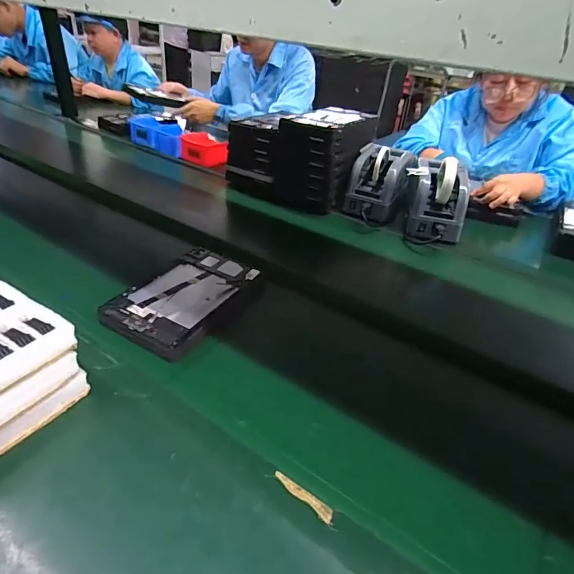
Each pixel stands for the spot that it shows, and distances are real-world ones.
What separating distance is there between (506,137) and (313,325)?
87.5 centimetres

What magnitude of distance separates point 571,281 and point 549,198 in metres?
0.270

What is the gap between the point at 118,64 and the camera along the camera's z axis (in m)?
1.778

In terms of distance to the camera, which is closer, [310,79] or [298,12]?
[298,12]

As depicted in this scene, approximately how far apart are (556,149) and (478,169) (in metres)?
0.197

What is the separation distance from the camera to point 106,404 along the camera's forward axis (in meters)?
0.495

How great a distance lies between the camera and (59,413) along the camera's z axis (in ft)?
1.559

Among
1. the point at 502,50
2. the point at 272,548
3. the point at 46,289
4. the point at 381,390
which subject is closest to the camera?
the point at 502,50

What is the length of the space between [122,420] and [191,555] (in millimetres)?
171

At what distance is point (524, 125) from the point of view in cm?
117.2

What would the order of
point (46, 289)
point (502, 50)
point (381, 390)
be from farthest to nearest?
point (381, 390)
point (46, 289)
point (502, 50)

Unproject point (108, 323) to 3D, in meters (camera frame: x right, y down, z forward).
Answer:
(-0.261, 0.053, 0.597)

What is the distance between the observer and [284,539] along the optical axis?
1.278 ft

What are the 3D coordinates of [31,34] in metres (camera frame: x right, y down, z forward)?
(-1.253, -1.243, 1.984)

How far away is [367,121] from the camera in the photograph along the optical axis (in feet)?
3.366

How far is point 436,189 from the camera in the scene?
90.5cm

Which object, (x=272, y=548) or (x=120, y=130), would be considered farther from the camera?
(x=120, y=130)

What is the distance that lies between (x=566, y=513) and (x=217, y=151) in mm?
1061

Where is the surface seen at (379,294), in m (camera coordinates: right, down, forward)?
(0.250, 0.021, 1.109)

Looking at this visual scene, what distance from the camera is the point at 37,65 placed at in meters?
1.987

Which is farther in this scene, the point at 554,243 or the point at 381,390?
the point at 554,243

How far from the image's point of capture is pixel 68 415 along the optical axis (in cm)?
47.9

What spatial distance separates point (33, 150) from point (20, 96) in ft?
0.912
